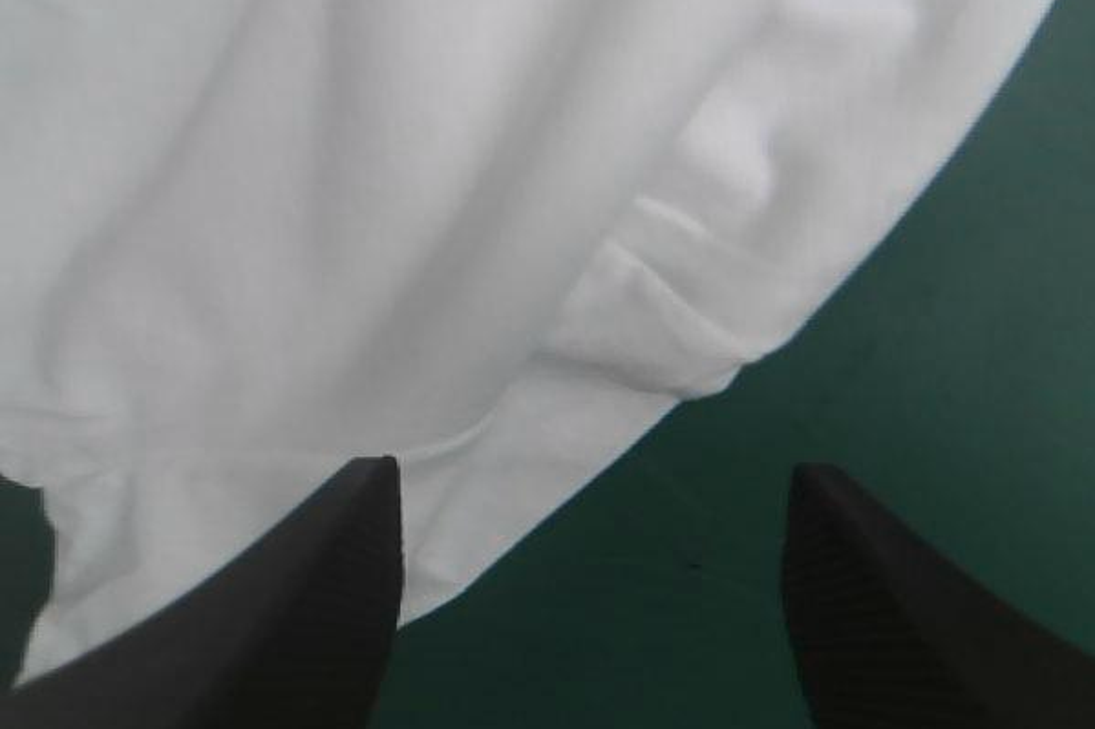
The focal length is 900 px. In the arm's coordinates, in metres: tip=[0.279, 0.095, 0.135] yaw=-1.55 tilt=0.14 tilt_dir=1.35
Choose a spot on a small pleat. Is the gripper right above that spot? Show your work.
Small pleat: at (668, 322)
Going straight down, the gripper lands at: (627, 373)
Gap right in the image ≈ 0.007 m
Gap up in the image ≈ 0.013 m
Image right, in the arm's axes = (cos(yaw), sin(yaw)) = (cos(-1.55), sin(-1.55)) = (0.021, -1.000)
Image up, in the arm's axes = (-sin(yaw), cos(yaw)) = (1.000, 0.021)
Move = gap right × image right + gap up × image up = 0.007 × (0.021, -1.000) + 0.013 × (1.000, 0.021) = (0.013, -0.007) m
Target = tip + move = (0.279, 0.095) + (0.013, -0.007) = (0.292, 0.088) m
Distance to move = √(0.013² + (-0.007)²) = 0.015 m
Lined up (within 0.02 m)? 0.015 < 0.02, so yes
